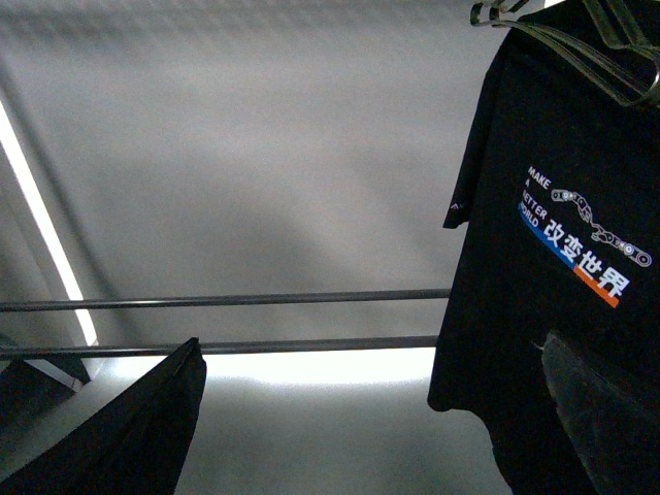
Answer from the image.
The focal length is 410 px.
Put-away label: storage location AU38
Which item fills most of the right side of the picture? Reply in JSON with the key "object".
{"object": "black T-shirt"}
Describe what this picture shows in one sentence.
A black T-shirt with a printed slogan hangs at the right, in front of a plain grey backdrop with two horizontal metal bars and dark gripper fingers at the lower edges.
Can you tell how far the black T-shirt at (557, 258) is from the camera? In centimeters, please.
~56.1 cm
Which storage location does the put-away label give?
AU38
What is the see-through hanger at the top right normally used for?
Hanging up clothes
